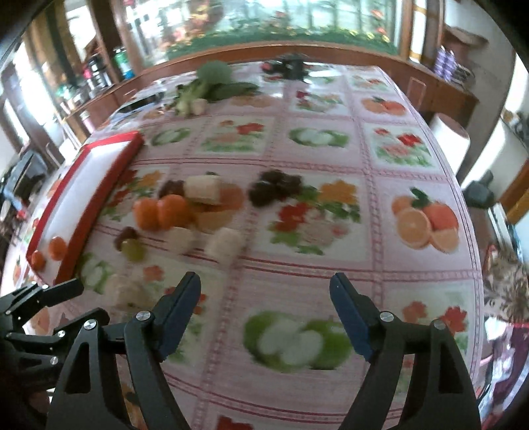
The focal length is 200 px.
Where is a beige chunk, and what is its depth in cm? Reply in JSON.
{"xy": [224, 245], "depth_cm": 16.0}
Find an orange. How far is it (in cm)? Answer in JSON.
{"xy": [414, 229], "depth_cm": 15.9}
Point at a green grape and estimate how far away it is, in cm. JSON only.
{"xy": [133, 250], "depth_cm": 17.3}
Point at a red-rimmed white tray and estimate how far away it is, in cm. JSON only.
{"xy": [96, 181], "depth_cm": 27.1}
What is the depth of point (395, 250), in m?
0.154
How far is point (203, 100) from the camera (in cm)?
30.9
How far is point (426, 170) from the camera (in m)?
0.190
